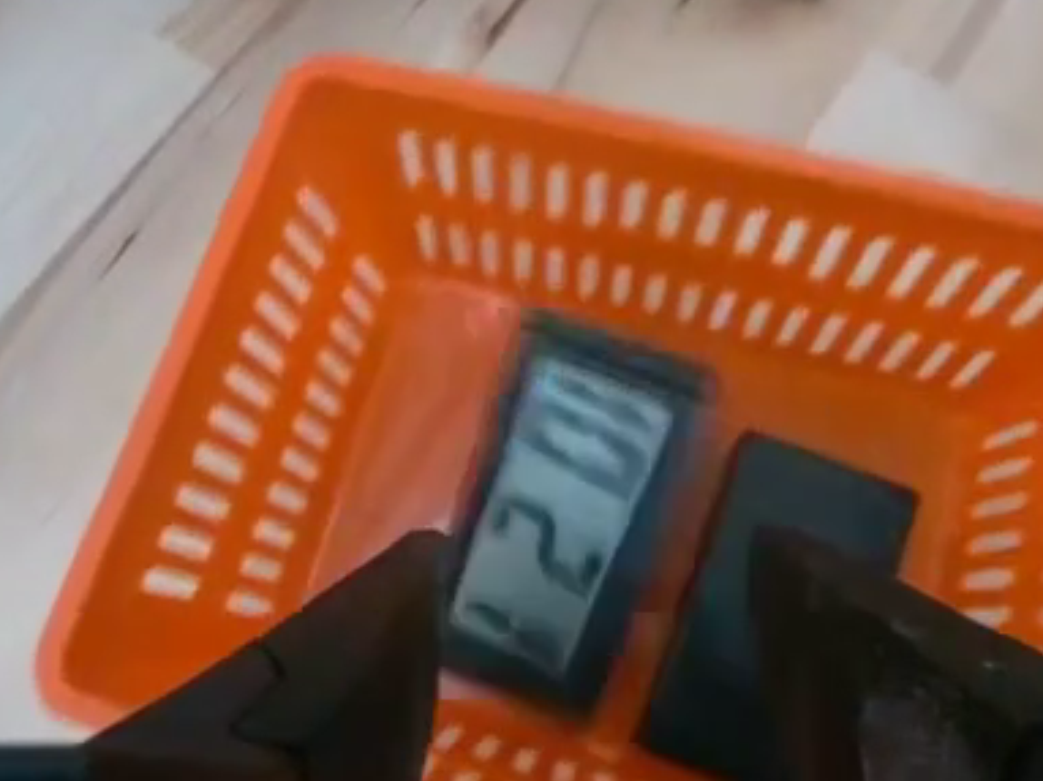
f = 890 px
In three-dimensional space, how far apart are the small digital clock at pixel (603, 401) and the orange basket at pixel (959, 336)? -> 6.8 cm
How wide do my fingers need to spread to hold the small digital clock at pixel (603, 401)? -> 3.3 cm
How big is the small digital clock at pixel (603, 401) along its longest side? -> 6.2 cm
